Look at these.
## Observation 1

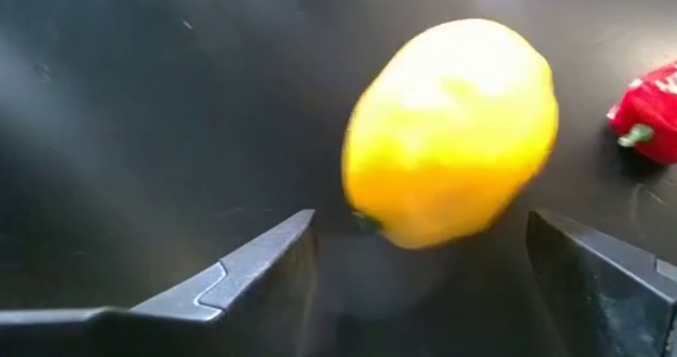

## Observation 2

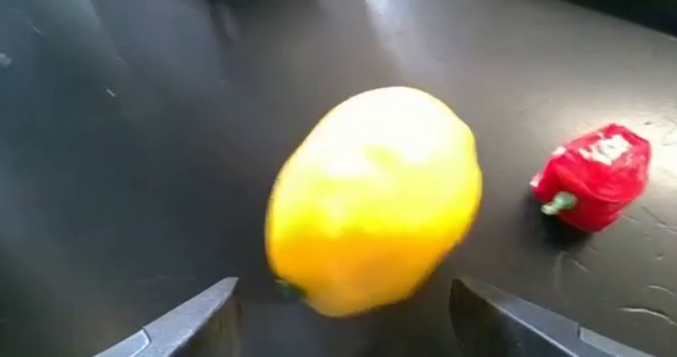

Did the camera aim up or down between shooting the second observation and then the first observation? down
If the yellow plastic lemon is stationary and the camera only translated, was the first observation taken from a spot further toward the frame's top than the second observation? no
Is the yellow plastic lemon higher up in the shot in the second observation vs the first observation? no
